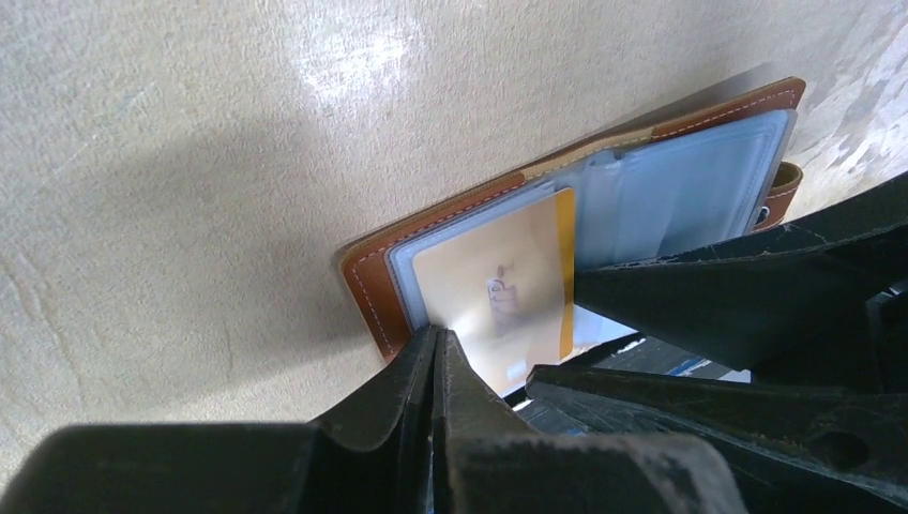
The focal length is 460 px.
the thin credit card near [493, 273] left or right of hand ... right
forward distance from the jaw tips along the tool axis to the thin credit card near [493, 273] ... 12 mm
